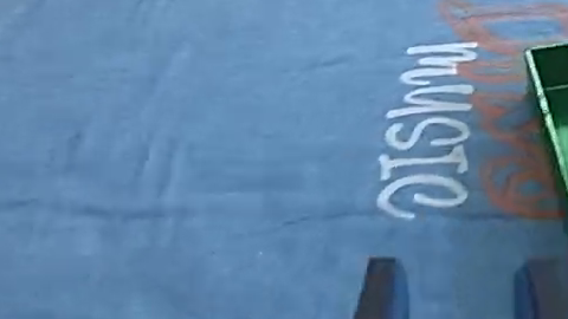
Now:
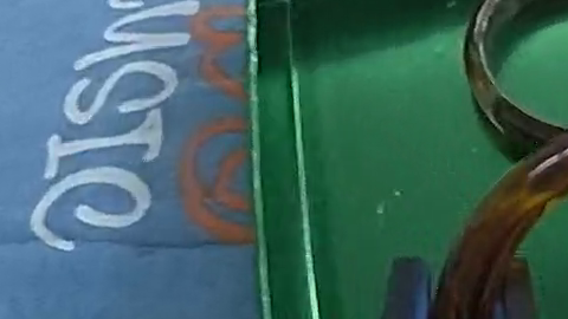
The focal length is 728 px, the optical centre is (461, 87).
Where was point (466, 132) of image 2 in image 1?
out of view
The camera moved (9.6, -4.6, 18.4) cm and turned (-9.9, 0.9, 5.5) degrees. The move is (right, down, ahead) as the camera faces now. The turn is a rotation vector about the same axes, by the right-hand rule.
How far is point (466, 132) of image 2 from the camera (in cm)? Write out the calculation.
Match in image 1: out of view, so can't triangulate
Depth by eye ≈ 21.2 cm
